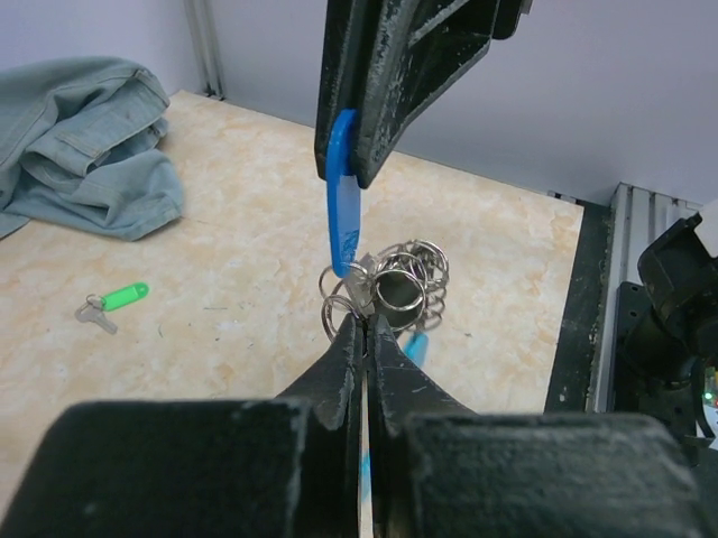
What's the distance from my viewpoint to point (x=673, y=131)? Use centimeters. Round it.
About 57 centimeters
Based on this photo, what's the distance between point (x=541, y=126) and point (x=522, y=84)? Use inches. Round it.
About 3 inches
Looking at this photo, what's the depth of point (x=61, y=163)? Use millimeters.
About 514 millimeters
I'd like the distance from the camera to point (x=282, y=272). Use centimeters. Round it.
About 49 centimeters
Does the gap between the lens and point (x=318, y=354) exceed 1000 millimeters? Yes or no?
No
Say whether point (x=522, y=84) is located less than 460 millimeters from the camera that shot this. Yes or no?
No
